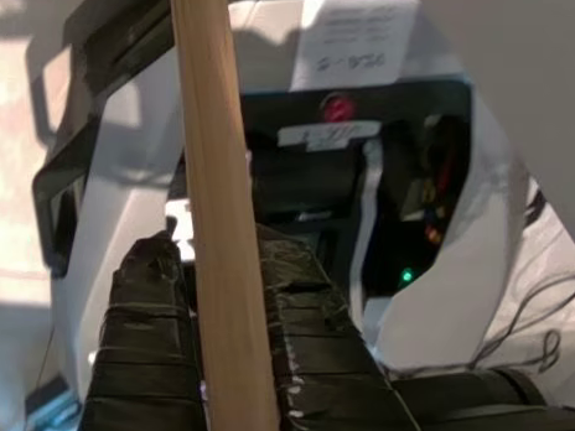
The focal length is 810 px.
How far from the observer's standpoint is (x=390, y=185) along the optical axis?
3.095 feet

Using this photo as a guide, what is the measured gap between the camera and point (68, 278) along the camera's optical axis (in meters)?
0.890

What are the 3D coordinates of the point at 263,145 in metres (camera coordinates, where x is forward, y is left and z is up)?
(0.831, 0.029, 0.069)

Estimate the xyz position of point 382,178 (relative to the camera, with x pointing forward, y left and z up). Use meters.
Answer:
(0.932, -0.098, 0.038)

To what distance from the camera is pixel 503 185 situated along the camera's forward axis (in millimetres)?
933

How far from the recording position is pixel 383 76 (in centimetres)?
79.4

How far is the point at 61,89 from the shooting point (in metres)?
0.981

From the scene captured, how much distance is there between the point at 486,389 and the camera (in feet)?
2.072

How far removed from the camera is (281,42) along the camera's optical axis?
2.430 ft

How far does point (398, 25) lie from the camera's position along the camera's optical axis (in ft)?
2.532
